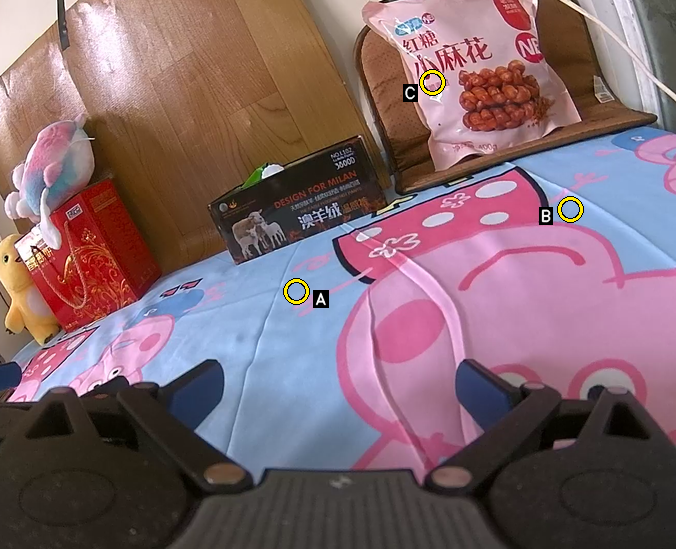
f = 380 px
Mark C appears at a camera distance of four hundred three millimetres.
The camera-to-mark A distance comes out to three hundred eleven millimetres.
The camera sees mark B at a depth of two hundred thirty-five millimetres.
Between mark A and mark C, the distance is two hundred ninety-five millimetres.
